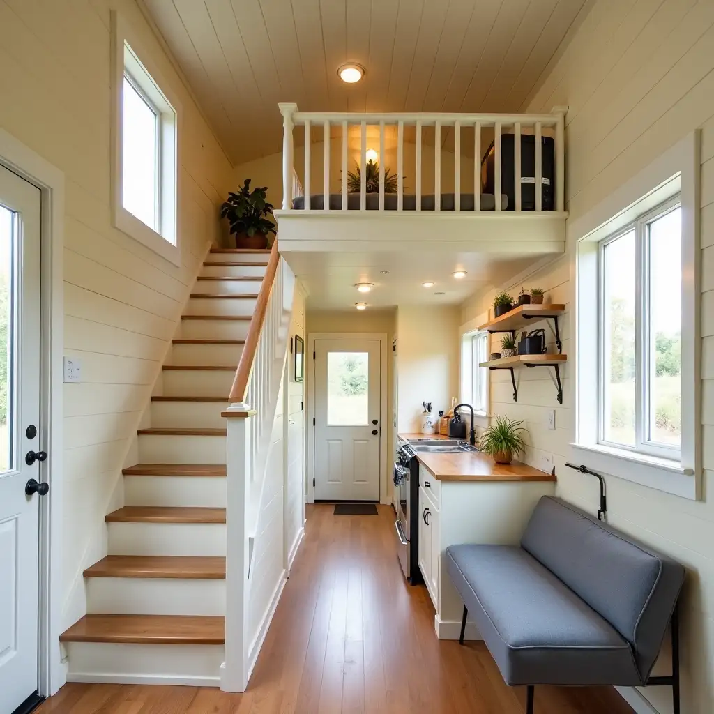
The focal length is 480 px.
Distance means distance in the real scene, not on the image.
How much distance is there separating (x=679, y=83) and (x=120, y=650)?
3.31m

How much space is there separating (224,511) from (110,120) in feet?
7.55

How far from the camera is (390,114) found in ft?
9.10

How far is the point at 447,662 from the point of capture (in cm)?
240

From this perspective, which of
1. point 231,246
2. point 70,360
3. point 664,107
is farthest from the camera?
point 231,246

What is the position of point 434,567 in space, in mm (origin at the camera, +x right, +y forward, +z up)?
(463, 2852, -1251)

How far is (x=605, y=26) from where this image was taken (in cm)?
236

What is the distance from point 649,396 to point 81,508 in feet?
8.95

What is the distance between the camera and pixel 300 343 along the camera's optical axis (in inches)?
169

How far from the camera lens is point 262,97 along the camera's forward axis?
416 cm

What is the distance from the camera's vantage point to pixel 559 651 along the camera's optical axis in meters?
1.68

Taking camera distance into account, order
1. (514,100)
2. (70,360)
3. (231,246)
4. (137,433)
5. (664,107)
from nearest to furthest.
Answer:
(664,107)
(70,360)
(137,433)
(514,100)
(231,246)

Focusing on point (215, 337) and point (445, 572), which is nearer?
point (445, 572)

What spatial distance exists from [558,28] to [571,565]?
9.69ft

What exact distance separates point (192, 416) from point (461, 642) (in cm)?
213

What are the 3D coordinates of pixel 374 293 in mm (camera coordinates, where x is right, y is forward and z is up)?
(160, 4320, 575)

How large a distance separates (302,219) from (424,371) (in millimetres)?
2728

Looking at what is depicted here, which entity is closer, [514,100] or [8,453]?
[8,453]

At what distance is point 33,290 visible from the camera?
6.77 feet

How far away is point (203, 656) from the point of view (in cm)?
221

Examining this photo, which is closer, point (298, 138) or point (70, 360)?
point (70, 360)

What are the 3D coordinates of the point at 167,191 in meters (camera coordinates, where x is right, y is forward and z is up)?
(-1.44, 3.64, 1.26)

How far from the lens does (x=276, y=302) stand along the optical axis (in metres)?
2.98
